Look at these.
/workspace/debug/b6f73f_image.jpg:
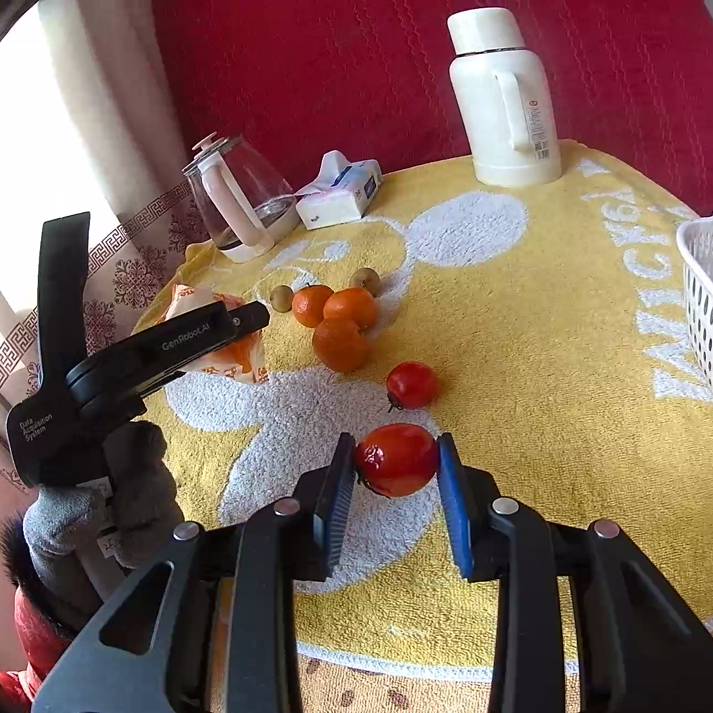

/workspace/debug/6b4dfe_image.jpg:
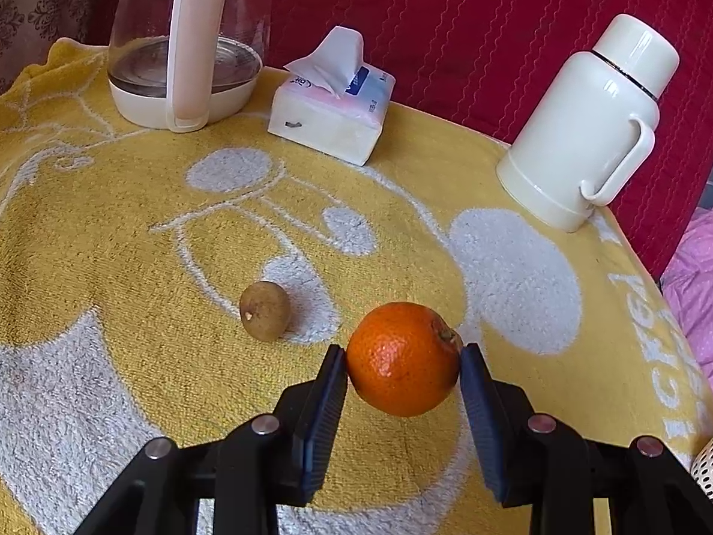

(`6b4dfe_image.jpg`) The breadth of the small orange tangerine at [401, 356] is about 3.7 cm.
